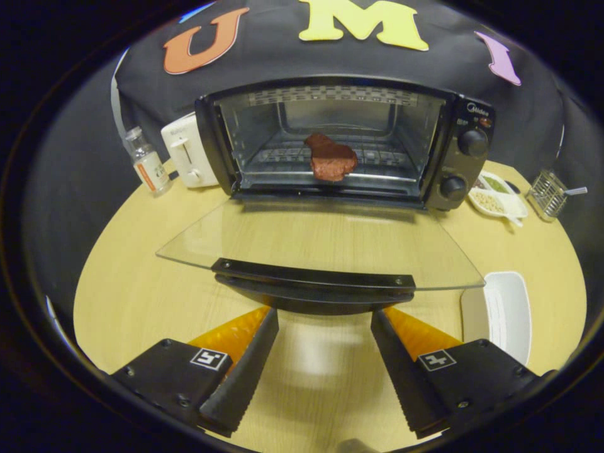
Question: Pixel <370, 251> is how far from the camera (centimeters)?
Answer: Approximately 22.2 centimeters

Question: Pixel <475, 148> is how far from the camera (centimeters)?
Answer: Approximately 13.6 centimeters

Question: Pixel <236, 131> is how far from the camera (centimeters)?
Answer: Approximately 23.5 centimeters

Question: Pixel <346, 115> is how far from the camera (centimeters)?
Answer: Approximately 34.7 centimeters

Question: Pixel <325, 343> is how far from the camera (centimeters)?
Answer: Approximately 15.3 centimeters

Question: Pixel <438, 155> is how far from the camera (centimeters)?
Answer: Approximately 17.5 centimeters

